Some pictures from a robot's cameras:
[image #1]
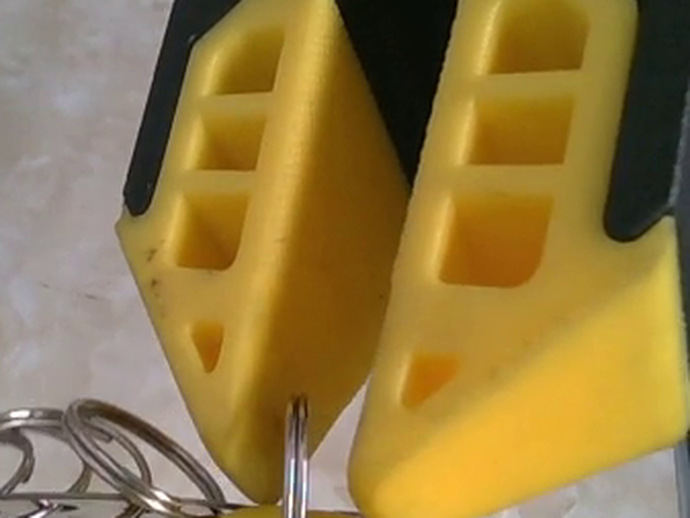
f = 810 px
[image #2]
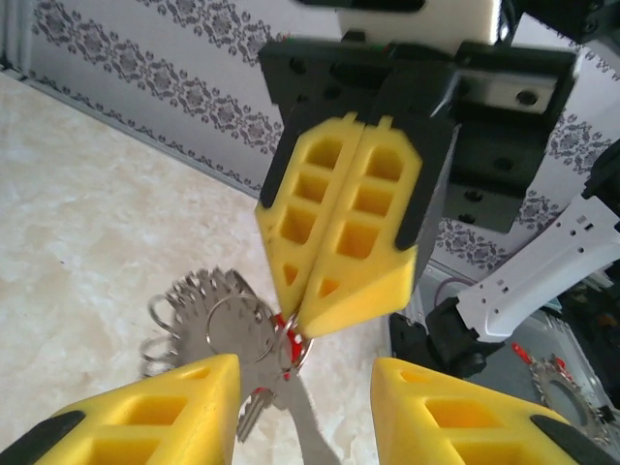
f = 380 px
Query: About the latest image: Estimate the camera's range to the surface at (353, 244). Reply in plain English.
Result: 11.4 centimetres, roughly.
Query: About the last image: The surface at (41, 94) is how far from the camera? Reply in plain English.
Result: The camera is 58.6 centimetres from the surface at (41, 94).
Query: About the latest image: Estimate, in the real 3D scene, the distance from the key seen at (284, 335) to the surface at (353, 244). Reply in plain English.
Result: The distance is about 3.3 centimetres.
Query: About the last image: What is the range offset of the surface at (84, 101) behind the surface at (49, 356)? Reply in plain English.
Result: 33.5 centimetres behind.
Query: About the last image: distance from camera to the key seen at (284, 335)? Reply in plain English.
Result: Its depth is about 10.9 centimetres.
